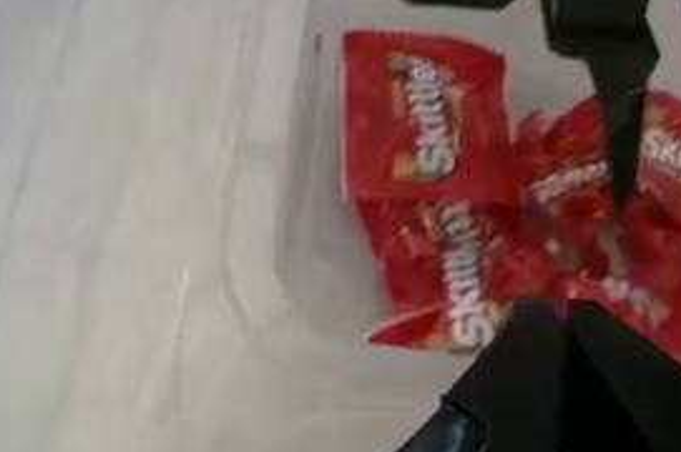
What width must the gripper clear to close on the red packet at column 428, row 151? 67 mm
